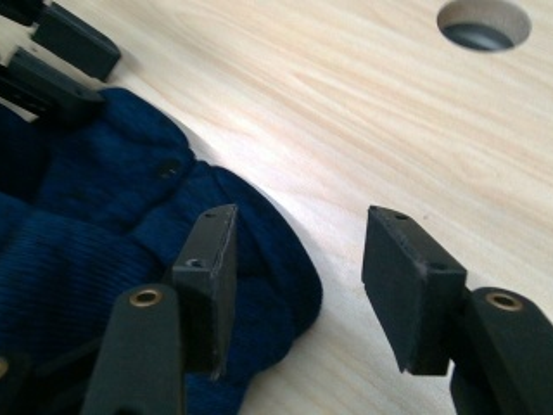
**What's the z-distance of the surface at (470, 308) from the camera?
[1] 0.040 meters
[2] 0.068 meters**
[2] 0.068 meters

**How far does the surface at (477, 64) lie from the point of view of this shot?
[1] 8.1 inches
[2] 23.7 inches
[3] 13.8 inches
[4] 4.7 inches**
[1] 8.1 inches

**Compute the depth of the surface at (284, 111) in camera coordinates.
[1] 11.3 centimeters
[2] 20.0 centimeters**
[2] 20.0 centimeters

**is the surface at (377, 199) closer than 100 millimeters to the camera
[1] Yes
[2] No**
[2] No

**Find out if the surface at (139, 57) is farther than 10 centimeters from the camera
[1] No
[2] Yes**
[2] Yes

